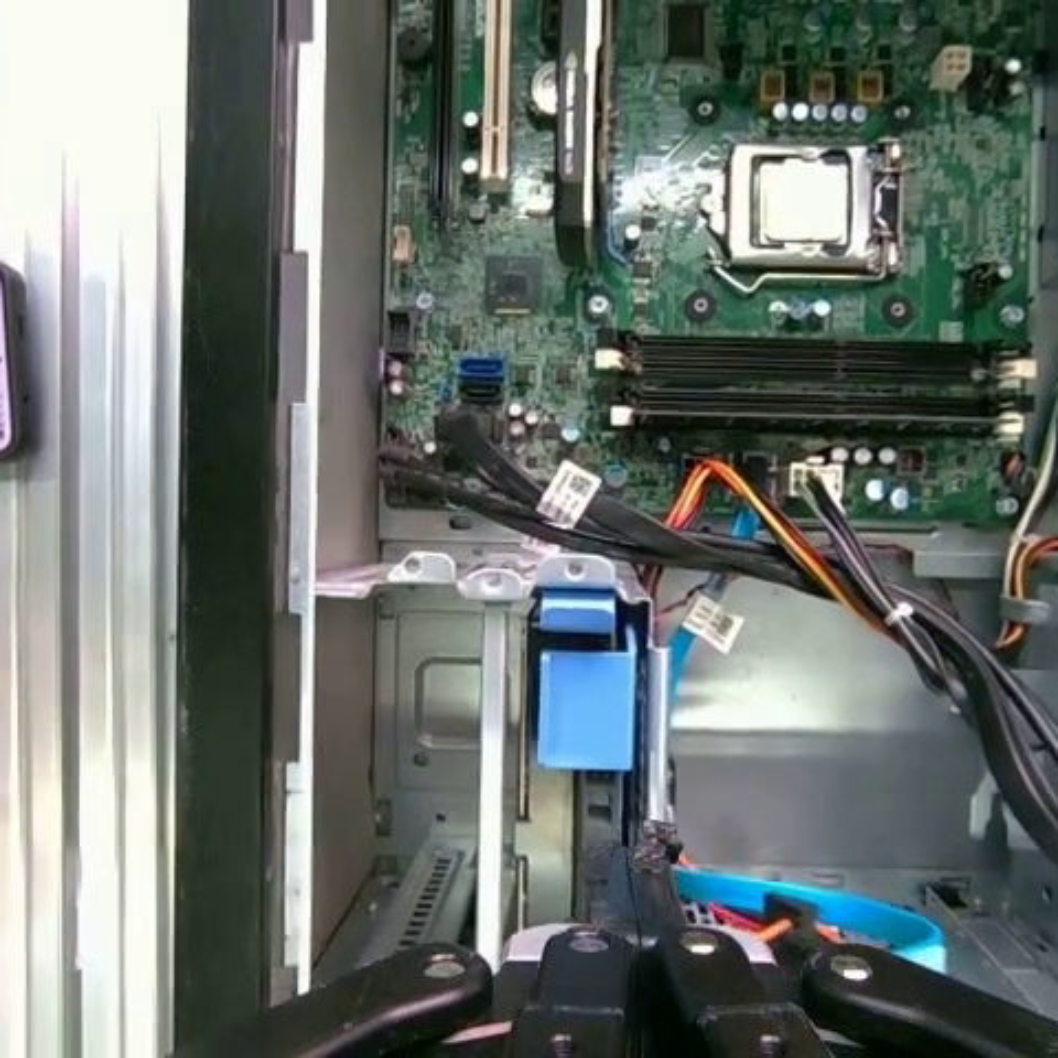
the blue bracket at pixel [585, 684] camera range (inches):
8
